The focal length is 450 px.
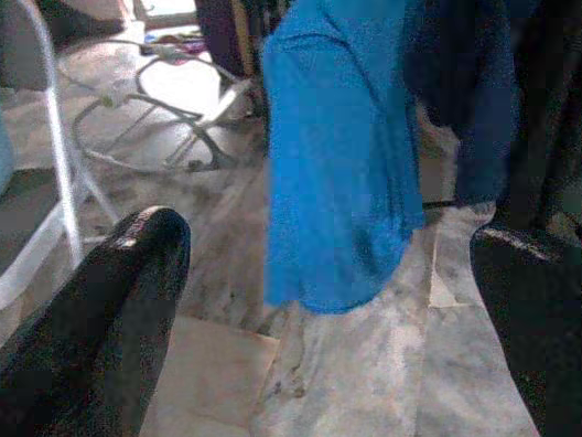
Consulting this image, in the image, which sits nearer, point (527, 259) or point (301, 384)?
point (527, 259)

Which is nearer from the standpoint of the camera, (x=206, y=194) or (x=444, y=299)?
(x=444, y=299)

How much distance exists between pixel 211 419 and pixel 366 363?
318 millimetres

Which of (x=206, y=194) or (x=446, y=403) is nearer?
(x=446, y=403)

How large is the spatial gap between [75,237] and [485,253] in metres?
0.776

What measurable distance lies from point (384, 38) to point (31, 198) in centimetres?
62.0

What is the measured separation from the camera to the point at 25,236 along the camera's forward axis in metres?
0.688

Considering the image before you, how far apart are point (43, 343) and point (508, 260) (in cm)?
8.0

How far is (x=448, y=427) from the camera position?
2.627 feet

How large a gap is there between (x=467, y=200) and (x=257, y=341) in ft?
1.789

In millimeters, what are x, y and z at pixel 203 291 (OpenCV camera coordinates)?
(-207, 173, 1077)

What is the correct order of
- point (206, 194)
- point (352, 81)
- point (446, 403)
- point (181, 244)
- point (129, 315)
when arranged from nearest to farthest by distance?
point (129, 315), point (181, 244), point (352, 81), point (446, 403), point (206, 194)

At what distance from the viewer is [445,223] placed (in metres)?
1.191

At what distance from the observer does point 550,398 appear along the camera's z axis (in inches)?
2.98

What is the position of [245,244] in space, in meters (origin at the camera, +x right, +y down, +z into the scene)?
(-0.119, 0.067, 1.187)

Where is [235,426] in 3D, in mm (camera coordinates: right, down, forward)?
(-102, 382, 834)

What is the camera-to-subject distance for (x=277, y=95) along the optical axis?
53.4 centimetres

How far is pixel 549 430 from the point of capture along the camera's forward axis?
7.6cm

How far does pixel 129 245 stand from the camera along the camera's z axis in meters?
0.079

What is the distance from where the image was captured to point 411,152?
0.754 meters

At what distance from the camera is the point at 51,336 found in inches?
2.40

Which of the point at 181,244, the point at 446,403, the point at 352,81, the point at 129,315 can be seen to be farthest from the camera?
the point at 446,403

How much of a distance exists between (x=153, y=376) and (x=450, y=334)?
3.128ft
